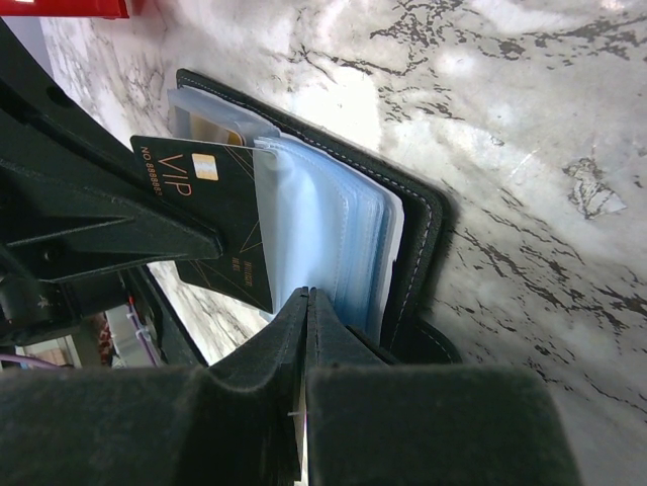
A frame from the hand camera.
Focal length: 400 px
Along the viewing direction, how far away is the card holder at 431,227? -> About 0.104 meters
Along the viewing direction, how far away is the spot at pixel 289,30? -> About 0.128 meters
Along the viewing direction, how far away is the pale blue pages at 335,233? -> About 0.121 meters
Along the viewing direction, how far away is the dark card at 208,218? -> About 0.163 meters
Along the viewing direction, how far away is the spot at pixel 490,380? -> About 0.033 meters
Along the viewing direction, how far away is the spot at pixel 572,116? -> About 0.074 meters
